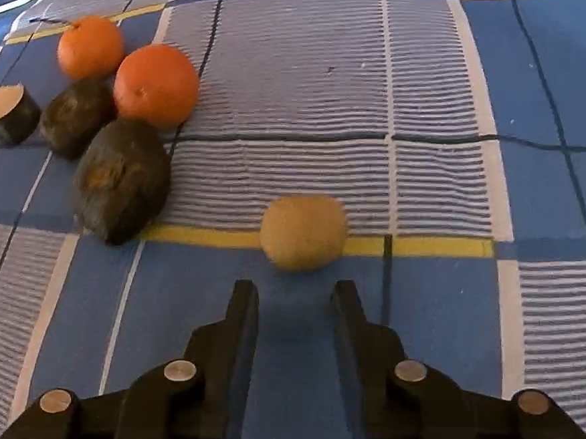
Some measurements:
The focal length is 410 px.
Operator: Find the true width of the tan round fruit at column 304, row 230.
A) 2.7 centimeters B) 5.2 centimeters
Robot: A) 2.7 centimeters
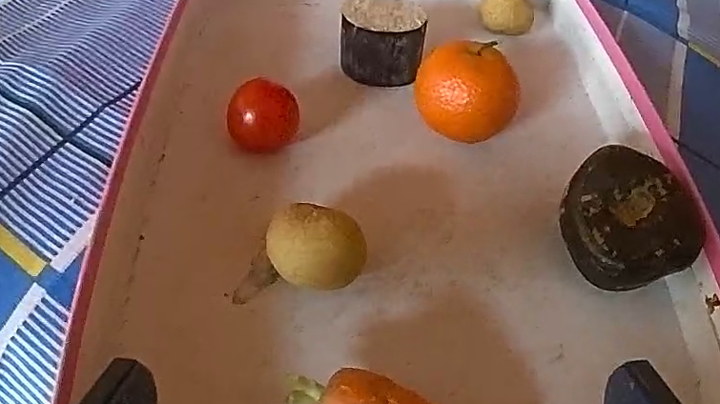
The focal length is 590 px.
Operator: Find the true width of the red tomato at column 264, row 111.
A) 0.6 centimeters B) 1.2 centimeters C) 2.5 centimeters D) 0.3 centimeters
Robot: C) 2.5 centimeters
